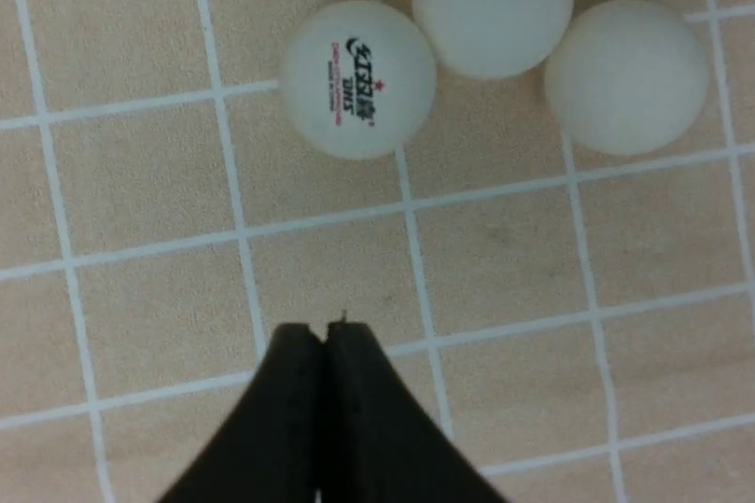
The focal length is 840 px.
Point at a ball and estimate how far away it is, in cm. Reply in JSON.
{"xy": [356, 62], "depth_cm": 19.1}
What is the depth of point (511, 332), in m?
0.237
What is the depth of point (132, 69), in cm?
22.4
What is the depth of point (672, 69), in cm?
20.2
